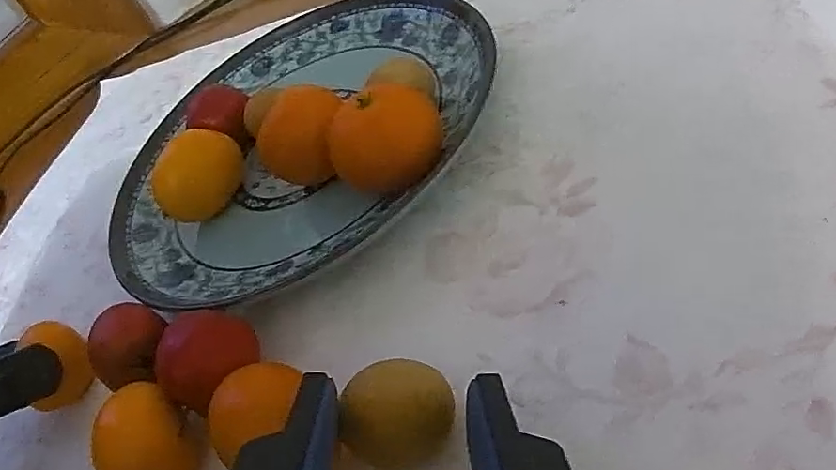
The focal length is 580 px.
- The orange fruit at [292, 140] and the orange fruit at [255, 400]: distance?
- From the orange fruit at [292, 140] to the orange fruit at [255, 400] it is 9.0 cm.
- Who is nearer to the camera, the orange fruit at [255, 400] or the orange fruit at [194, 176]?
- Of the orange fruit at [255, 400] and the orange fruit at [194, 176], the lower depth value goes to the orange fruit at [255, 400].
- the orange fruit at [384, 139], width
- For the orange fruit at [384, 139], the width is 3.6 cm.
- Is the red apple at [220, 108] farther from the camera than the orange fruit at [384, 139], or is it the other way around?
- Ranking the red apple at [220, 108] and the orange fruit at [384, 139] by depth, the farther comes out as the red apple.
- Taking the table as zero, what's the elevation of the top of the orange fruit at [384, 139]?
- The top of the orange fruit at [384, 139] is 3.7 cm above the table.
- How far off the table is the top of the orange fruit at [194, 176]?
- The top of the orange fruit at [194, 176] is 3.7 cm above the table.
